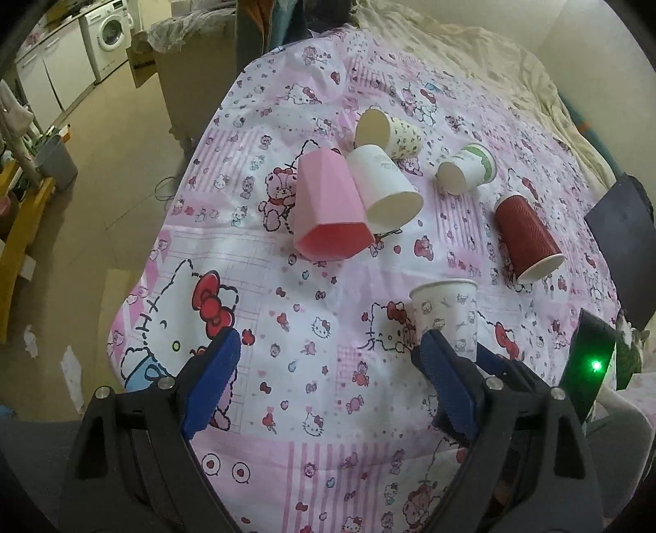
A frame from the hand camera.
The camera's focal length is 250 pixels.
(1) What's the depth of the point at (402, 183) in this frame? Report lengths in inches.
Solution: about 8.9 in
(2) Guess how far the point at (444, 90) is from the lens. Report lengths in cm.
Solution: about 48.1 cm
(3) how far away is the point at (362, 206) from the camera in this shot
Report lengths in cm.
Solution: about 22.7 cm
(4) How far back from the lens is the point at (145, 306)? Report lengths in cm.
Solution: about 18.8 cm
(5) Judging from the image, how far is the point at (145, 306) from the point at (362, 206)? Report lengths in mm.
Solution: about 226 mm
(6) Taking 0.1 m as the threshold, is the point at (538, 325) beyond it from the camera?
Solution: yes
